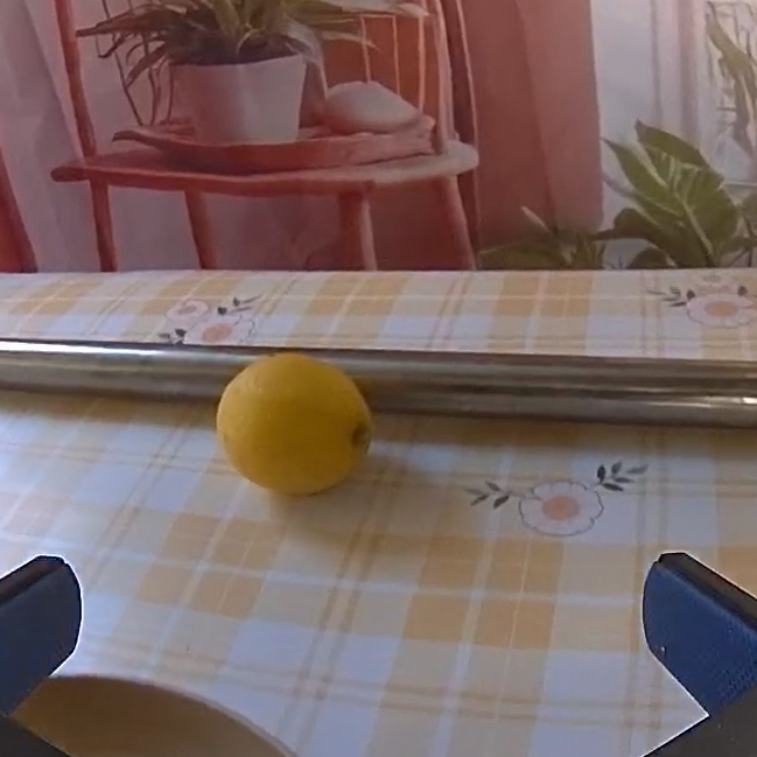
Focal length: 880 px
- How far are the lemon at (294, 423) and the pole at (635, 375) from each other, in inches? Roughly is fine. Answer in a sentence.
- The real-world distance between the lemon at (294, 423) and the pole at (635, 375) is approximately 5 in.
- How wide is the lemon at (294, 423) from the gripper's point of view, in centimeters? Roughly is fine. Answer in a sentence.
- For the lemon at (294, 423), the width is 6 cm.
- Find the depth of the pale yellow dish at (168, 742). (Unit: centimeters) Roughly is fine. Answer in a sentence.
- The pale yellow dish at (168, 742) is at a depth of 24 cm.
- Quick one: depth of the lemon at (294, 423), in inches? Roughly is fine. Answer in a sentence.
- The lemon at (294, 423) has a depth from the camera of 13 in.
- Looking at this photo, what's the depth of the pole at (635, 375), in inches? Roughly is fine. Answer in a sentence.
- From the lens, the pole at (635, 375) is about 13 in away.
